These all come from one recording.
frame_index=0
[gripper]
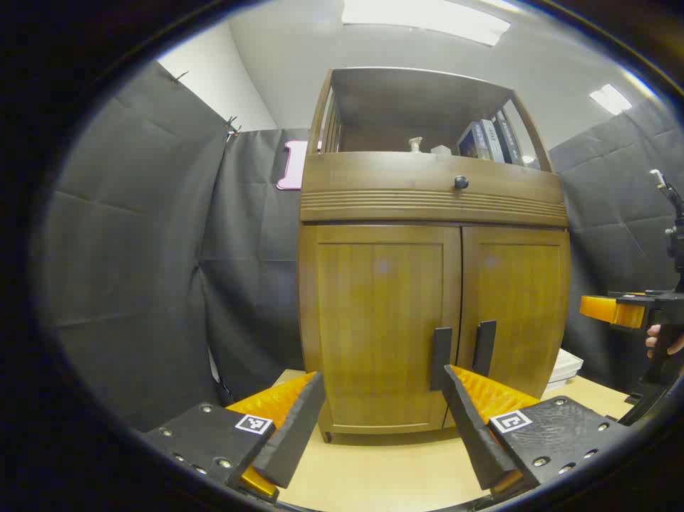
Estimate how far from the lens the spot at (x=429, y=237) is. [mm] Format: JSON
{"value_mm": 397}
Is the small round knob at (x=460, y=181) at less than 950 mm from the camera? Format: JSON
{"value": true}
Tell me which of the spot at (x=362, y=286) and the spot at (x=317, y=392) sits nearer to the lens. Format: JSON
{"value": "spot at (x=317, y=392)"}
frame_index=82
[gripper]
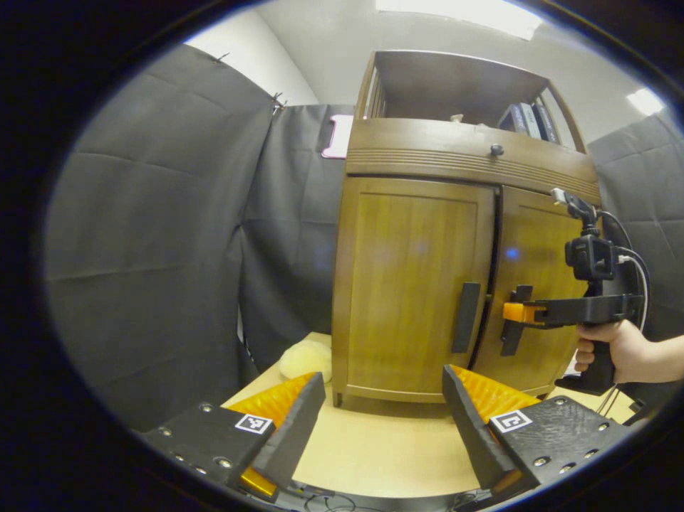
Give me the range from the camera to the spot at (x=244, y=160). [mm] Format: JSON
{"value_mm": 943}
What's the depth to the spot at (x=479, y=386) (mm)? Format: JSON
{"value_mm": 95}
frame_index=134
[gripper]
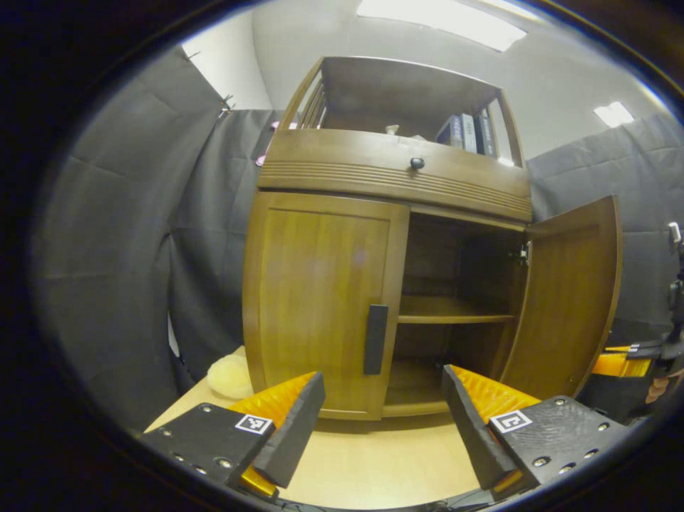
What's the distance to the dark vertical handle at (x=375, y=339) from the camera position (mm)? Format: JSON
{"value_mm": 353}
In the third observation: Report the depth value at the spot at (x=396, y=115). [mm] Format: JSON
{"value_mm": 704}
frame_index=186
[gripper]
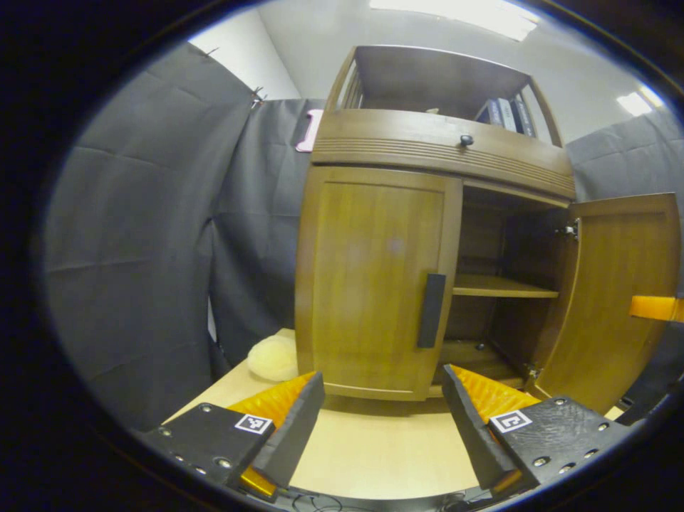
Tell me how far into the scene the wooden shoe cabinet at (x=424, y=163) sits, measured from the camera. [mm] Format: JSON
{"value_mm": 364}
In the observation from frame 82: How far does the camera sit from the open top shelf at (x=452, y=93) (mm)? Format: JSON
{"value_mm": 546}
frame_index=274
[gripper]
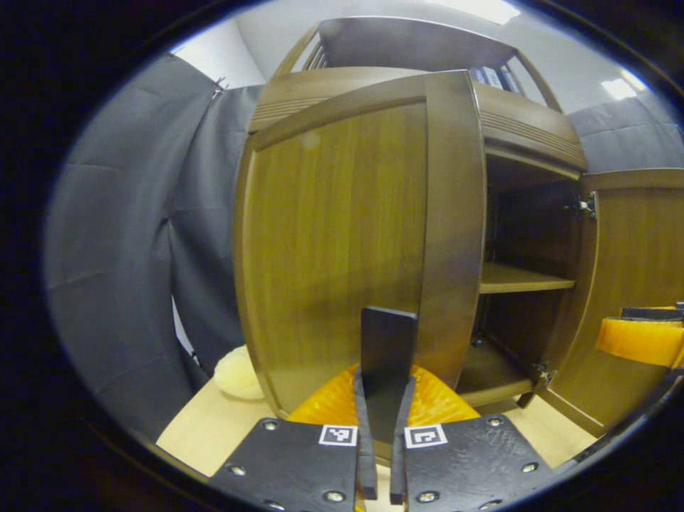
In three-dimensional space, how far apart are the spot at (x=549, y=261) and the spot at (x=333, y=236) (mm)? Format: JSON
{"value_mm": 450}
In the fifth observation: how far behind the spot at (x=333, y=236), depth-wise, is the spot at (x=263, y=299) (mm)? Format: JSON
{"value_mm": 94}
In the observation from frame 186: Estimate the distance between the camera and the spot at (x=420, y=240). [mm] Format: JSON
{"value_mm": 374}
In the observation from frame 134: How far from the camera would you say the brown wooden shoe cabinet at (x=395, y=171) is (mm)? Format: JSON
{"value_mm": 391}
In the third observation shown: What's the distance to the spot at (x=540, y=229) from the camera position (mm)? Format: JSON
{"value_mm": 317}
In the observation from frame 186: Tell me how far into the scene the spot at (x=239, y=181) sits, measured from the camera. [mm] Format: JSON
{"value_mm": 939}
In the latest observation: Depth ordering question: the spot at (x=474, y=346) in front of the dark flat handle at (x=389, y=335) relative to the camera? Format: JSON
{"value": false}
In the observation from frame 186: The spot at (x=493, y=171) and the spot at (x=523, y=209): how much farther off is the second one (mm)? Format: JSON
{"value_mm": 127}
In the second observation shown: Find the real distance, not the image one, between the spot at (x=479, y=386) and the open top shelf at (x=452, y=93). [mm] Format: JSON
{"value_mm": 941}
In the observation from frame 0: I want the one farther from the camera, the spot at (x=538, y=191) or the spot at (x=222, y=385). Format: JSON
{"value": "spot at (x=222, y=385)"}
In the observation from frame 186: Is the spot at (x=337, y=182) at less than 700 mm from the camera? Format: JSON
{"value": true}
